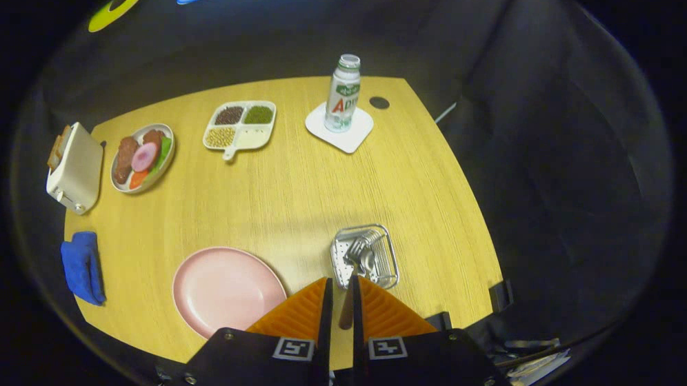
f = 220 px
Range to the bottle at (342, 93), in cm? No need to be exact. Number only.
38
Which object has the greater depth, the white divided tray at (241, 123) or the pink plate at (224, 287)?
white divided tray
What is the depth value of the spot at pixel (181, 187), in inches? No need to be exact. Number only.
14
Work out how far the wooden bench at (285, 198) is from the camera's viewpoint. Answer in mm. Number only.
396
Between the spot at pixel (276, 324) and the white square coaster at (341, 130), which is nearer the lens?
spot at pixel (276, 324)
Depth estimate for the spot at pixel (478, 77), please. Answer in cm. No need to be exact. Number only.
54
